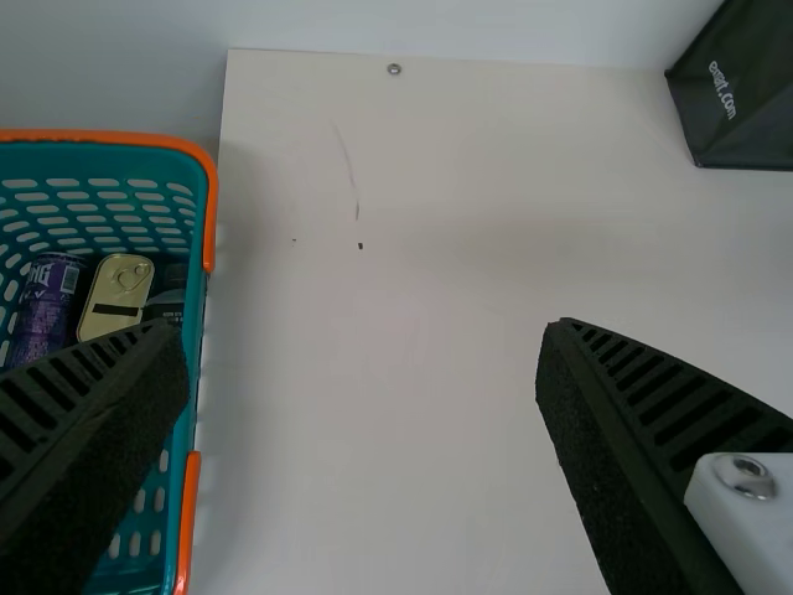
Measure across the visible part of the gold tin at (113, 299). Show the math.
Actual size ≈ 5.7 cm
Opposite edges: (89, 292), (143, 308)
Size in pixels = sqrt((143 - 89)^2 + (308 - 292)^2) = 56 px
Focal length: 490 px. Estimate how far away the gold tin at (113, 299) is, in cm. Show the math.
Depth = focal length * actual size / size in pixels = 490 * 5.7 / 56 = 49.9 cm
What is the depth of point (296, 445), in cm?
36.5
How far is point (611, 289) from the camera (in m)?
0.44
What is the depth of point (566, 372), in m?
0.10
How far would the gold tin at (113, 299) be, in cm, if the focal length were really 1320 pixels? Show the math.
Depth = focal length * actual size / size in pixels = 1320 * 5.7 / 56 = 134.4 cm
